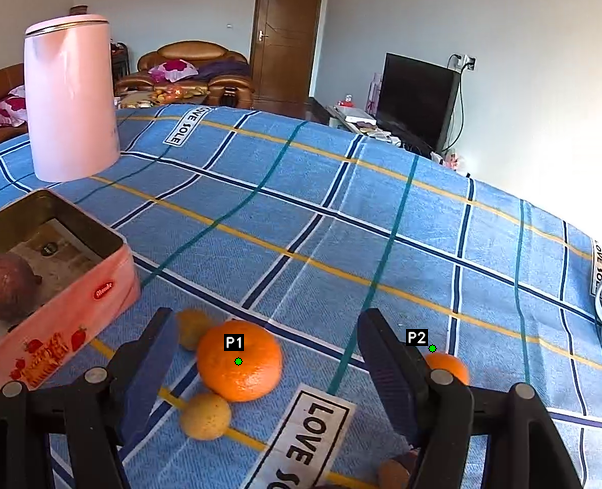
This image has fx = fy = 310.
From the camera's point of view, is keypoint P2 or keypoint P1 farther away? Keypoint P2, by depth.
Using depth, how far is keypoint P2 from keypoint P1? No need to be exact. It's about 145 millimetres.
